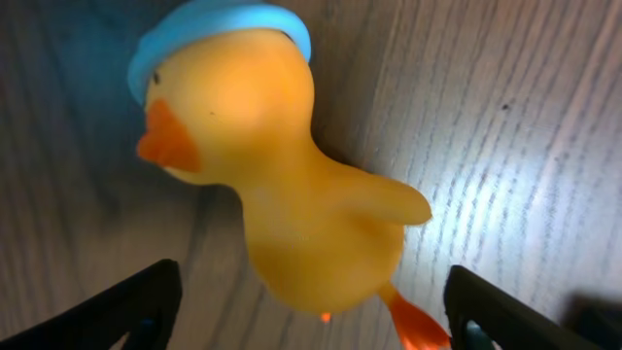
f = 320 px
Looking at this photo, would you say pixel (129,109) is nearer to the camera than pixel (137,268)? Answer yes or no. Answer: yes
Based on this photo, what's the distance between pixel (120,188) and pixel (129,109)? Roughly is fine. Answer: 34 millimetres
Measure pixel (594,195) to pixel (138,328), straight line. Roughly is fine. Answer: 164 millimetres
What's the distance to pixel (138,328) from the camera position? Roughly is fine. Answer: 82 millimetres
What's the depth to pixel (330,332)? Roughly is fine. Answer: 148 millimetres
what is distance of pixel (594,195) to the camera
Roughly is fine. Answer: 121 millimetres
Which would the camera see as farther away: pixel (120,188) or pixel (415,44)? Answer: pixel (120,188)
